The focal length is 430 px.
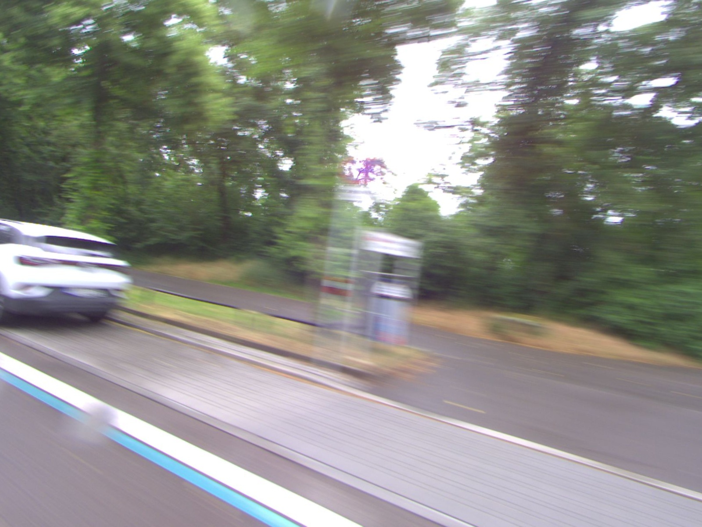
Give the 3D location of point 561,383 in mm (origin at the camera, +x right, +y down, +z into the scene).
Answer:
(3423, 1870, 6976)

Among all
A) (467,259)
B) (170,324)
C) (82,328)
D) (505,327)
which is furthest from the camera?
(467,259)

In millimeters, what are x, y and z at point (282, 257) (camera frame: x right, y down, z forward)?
(-2399, -208, 15165)

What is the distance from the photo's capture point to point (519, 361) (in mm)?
8334

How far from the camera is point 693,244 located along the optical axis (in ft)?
40.5

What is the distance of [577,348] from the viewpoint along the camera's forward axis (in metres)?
10.0

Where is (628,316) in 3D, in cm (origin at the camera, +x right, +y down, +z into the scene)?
(695, 128, 1080)

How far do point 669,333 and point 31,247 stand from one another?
43.5 ft

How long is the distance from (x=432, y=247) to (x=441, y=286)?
4.94ft

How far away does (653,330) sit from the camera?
34.9ft

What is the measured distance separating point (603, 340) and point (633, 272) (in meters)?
1.99

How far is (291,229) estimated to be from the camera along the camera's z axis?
16246mm

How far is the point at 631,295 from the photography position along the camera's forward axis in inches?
434

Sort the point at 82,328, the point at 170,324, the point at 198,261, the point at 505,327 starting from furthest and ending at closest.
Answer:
the point at 198,261
the point at 505,327
the point at 170,324
the point at 82,328

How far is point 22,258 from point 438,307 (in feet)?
33.0

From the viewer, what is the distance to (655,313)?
35.5 feet

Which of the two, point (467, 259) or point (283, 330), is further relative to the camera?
point (467, 259)

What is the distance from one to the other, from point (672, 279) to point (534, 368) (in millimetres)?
6787

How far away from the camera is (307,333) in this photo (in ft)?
26.2

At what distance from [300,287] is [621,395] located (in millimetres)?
10128

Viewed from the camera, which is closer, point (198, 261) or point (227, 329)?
point (227, 329)

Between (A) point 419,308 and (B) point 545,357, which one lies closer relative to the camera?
(B) point 545,357

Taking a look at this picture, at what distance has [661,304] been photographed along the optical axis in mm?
10812
